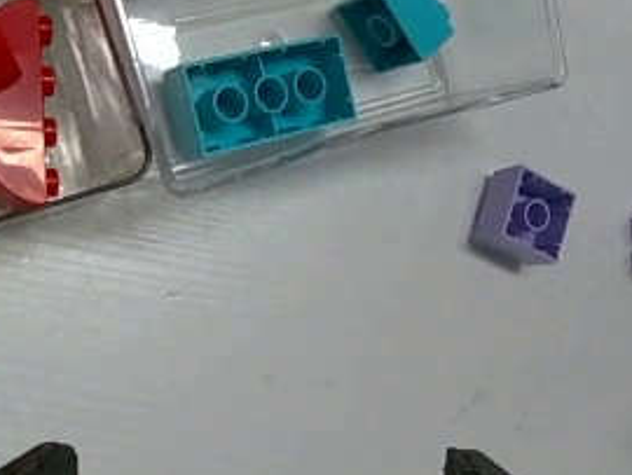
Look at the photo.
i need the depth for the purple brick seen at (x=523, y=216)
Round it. 38 centimetres
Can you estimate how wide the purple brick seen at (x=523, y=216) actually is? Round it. 4 centimetres
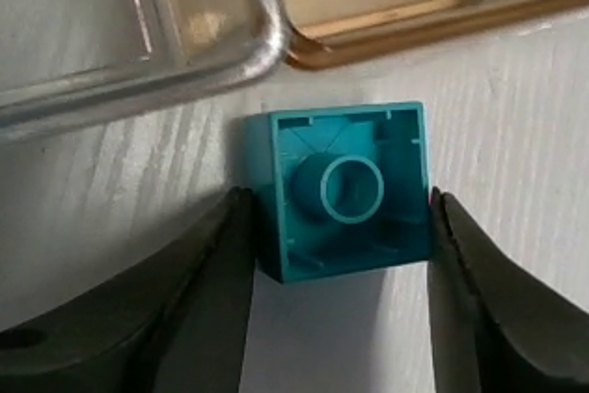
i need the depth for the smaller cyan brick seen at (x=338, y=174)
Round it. 14 centimetres
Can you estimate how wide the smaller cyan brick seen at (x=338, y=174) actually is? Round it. 3 centimetres
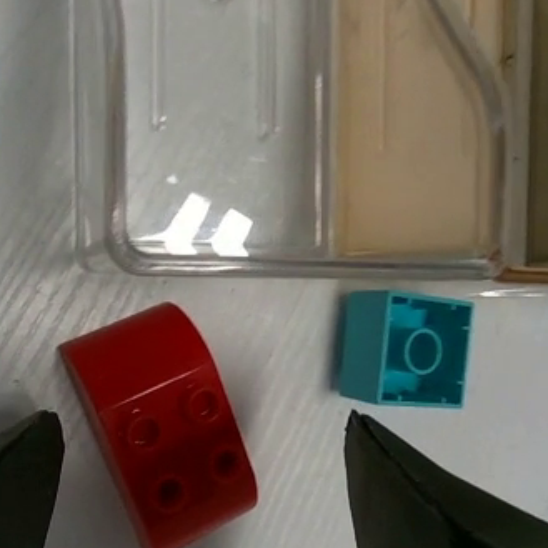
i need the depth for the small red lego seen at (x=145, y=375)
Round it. 16 centimetres
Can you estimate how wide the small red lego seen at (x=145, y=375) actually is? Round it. 3 centimetres
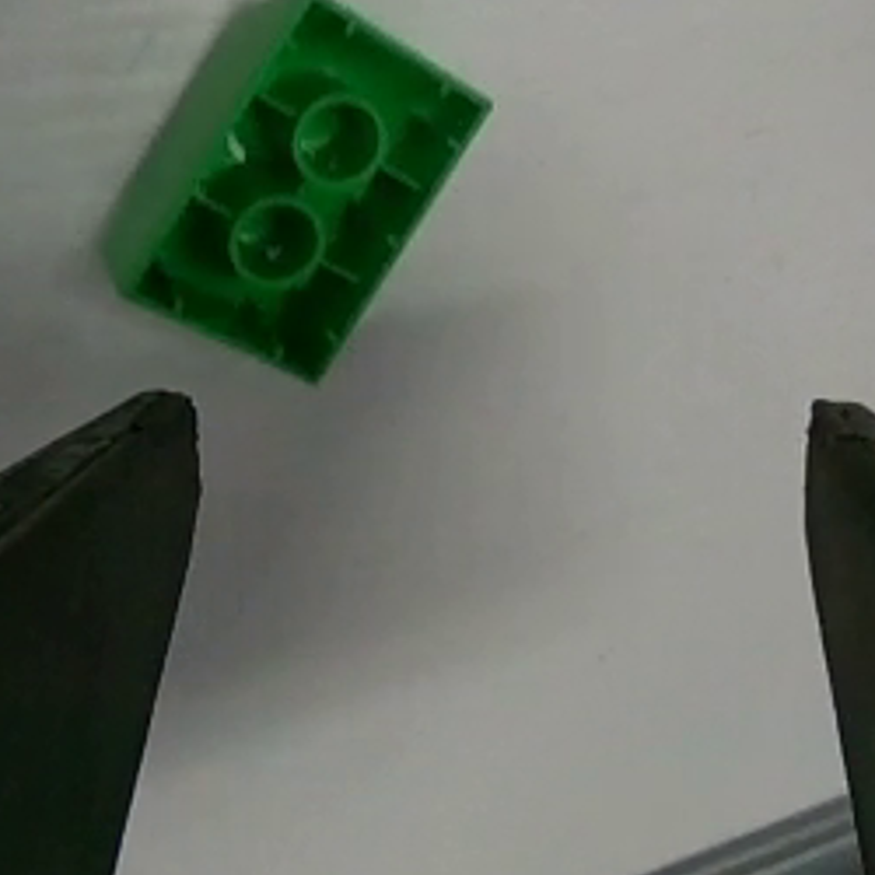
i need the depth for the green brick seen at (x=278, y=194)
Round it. 19 centimetres
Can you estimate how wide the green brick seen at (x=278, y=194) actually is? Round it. 4 centimetres
